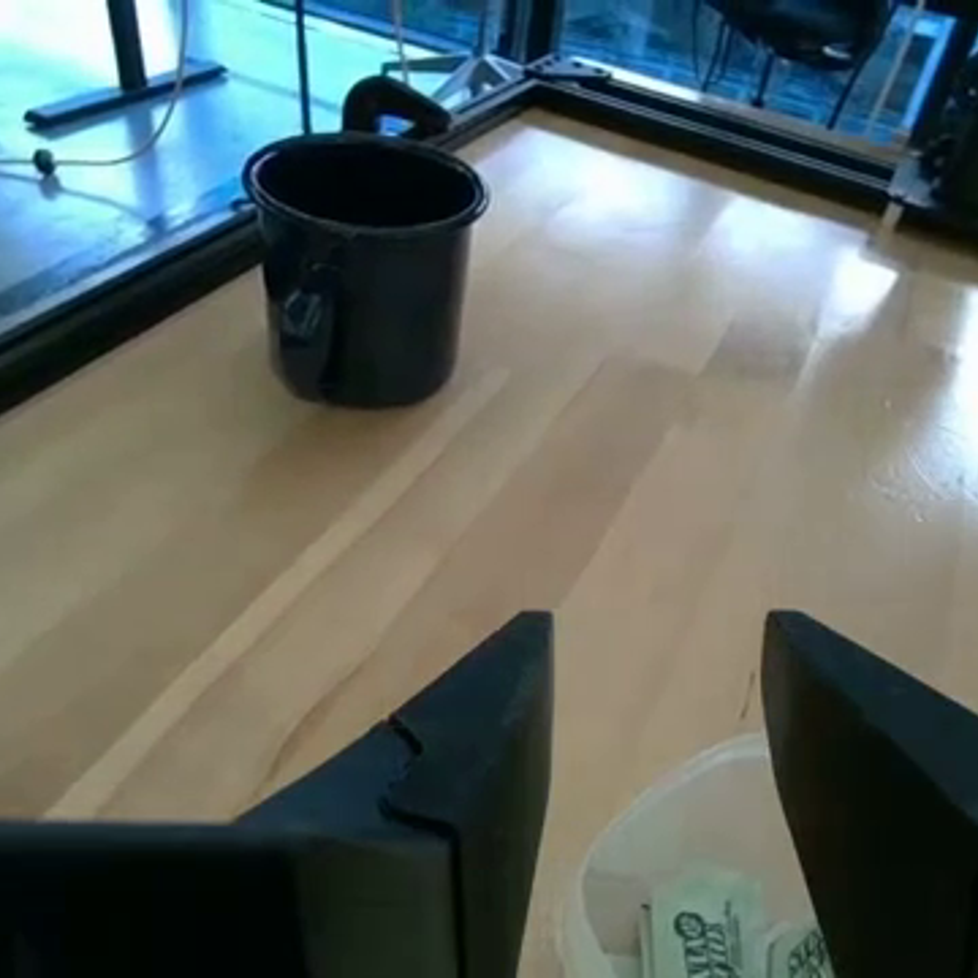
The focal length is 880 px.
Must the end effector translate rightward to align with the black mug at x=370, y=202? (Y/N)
N

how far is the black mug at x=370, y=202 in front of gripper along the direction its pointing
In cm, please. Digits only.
34.2

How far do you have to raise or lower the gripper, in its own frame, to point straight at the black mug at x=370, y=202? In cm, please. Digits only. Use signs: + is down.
-4.5

